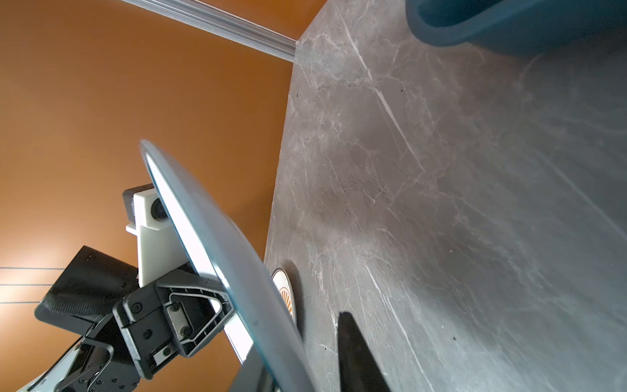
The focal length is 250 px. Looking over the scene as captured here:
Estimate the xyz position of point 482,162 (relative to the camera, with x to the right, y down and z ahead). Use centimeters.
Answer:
(11.7, -2.2, 17.4)

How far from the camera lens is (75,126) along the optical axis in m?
0.544

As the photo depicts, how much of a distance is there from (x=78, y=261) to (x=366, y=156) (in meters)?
0.316

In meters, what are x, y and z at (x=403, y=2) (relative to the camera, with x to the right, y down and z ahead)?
(0.100, -0.202, 0.270)

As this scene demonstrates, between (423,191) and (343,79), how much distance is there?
234 mm

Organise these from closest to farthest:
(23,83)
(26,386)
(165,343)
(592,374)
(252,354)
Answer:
(252,354) < (592,374) < (165,343) < (26,386) < (23,83)

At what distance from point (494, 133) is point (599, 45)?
2.27 inches

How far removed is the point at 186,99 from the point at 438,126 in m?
0.620

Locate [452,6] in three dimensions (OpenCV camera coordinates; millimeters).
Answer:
(88, -113, 155)

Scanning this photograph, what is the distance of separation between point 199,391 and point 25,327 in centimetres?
43.7

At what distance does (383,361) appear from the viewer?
238 mm

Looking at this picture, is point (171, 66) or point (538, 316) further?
point (171, 66)

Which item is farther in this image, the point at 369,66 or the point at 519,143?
the point at 369,66

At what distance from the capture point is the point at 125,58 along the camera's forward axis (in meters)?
0.563

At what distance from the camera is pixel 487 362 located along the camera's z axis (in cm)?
16.0

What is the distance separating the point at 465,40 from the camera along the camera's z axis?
11.6cm

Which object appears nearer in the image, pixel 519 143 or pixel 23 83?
pixel 519 143

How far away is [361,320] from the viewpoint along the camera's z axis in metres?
0.274

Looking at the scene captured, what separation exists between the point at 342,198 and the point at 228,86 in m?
0.500

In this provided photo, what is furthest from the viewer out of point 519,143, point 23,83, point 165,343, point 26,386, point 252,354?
point 23,83

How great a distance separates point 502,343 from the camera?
0.503ft

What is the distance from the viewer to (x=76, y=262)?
0.238 m

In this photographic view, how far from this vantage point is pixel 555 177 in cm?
13.7
